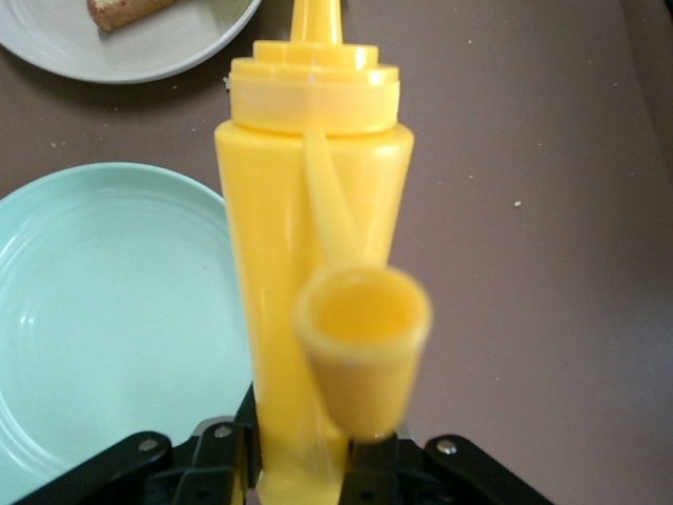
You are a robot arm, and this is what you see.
Query: how far is it pixel (x=141, y=136) to pixel (x=412, y=74)
(Unit: cm)
Result: 18.7 cm
Query: Identify the one closer to the camera: pixel (x=344, y=314) or pixel (x=396, y=136).
Result: Pixel (x=344, y=314)
Query: Farther one, pixel (x=141, y=136) or pixel (x=251, y=324)?
Result: Pixel (x=141, y=136)
Query: Which is the more distant of pixel (x=270, y=136) and pixel (x=412, y=74)?
Result: Pixel (x=412, y=74)
Query: How far away from the viewer does pixel (x=483, y=255) sit? (Unit: cm)
Result: 26.6 cm
